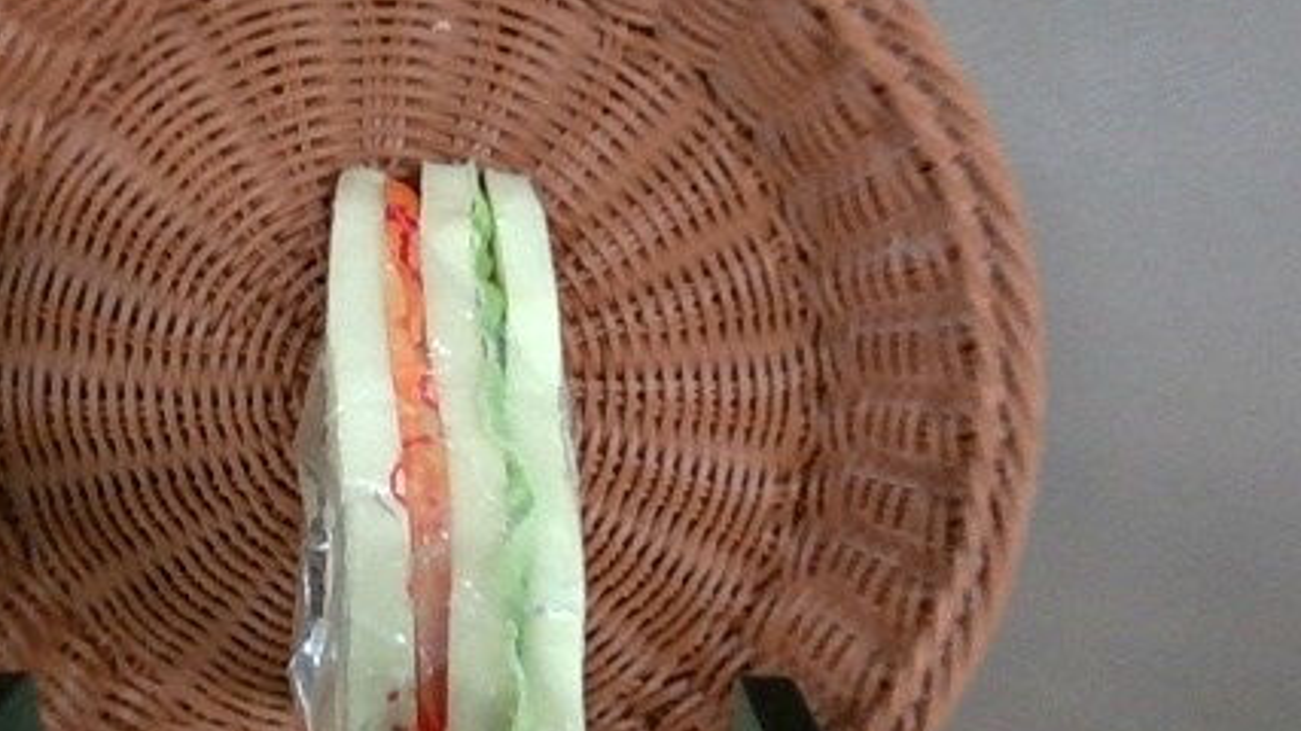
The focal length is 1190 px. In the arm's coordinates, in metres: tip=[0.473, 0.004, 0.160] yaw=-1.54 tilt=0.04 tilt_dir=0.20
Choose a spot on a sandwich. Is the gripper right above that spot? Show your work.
Sandwich: pixel (443, 549)
Spot straight below the gripper: (420, 547)
Error right in the picture ≈ 0.004 m
Error up in the picture ≈ -0.001 m
Picture right, in the arm's axes = (cos(yaw), sin(yaw)) = (cos(-1.54), sin(-1.54)) = (0.031, -1.000)
Picture up, in the arm's axes = (-sin(yaw), cos(yaw)) = (1.000, 0.031)
Move = error right × picture right + error up × picture up = 0.004 × (0.031, -1.000) + (-0.001) × (1.000, 0.031) = (-0.001, -0.004) m
Target = tip + move = (0.473, 0.004) + (-0.001, -0.004) = (0.472, 0.000) m
Distance to move = √((-0.001)² + (-0.004)²) = 0.004 m
Lined up (within 0.02 m)? 0.004 < 0.02, so yes
